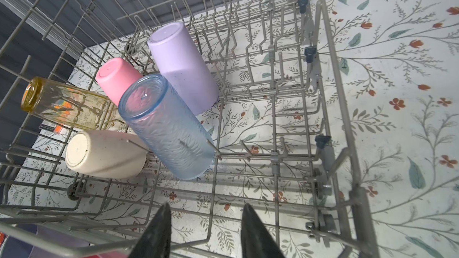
Q1. Edge to edge, how wide is the tall translucent blue cup near 155,112?
(A) 134 mm
(B) 273 mm
(C) 66 mm
(D) 554 mm
A1. C

Q2. Camera-to-tall translucent blue cup near 155,112 range?
(A) 200 mm
(B) 410 mm
A2. A

Q3. How much length does the tall translucent blue cup near 155,112 have?
(A) 33 mm
(B) 152 mm
(C) 328 mm
(D) 71 mm
A3. B

Q4. Which is more close to camera, the dish rack or the pink cup near 118,74?
(A) the pink cup
(B) the dish rack
A4. B

Q5. Any idea how far the dish rack near 303,215 is from the beige cup near 103,153?
(A) 290 mm
(B) 450 mm
(C) 697 mm
A5. A

Q6. Could you estimate how far the beige cup near 103,153 is from the camera?
(A) 274 mm
(B) 127 mm
A6. A

